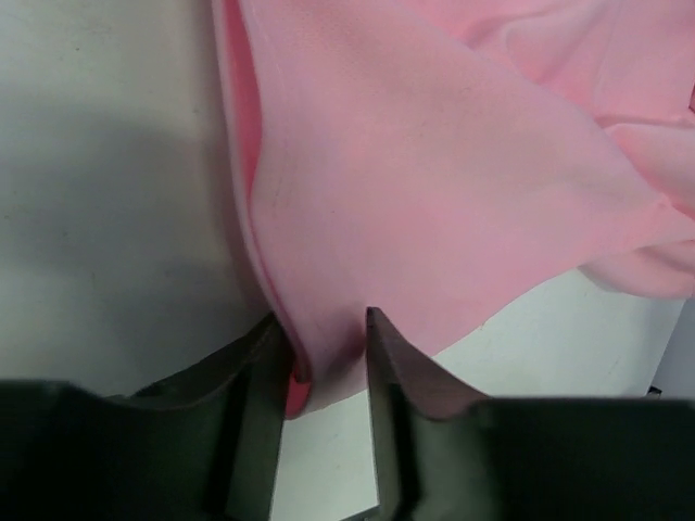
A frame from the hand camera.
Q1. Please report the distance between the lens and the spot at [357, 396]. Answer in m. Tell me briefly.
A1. The spot at [357, 396] appears at a camera distance of 0.193m.

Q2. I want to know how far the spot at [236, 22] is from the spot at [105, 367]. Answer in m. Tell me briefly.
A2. Measured in 3D, the distance from the spot at [236, 22] to the spot at [105, 367] is 0.100m.

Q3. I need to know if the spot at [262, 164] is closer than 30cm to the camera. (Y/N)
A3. Y

